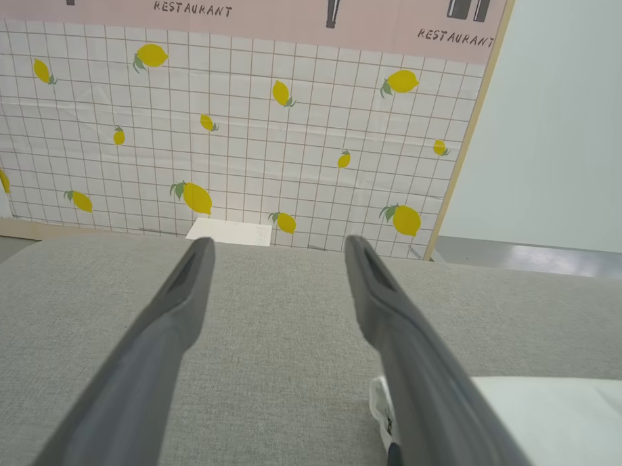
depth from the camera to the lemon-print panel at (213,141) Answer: 31.1 inches.
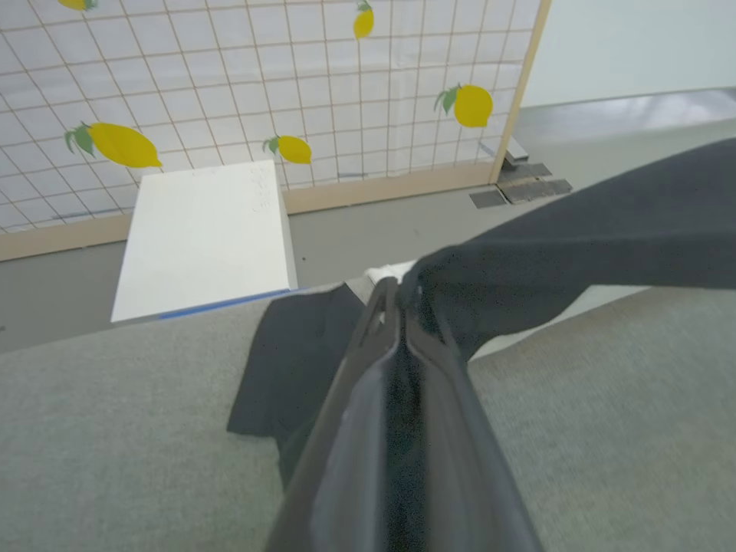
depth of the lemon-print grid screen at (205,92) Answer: 20.9 inches.
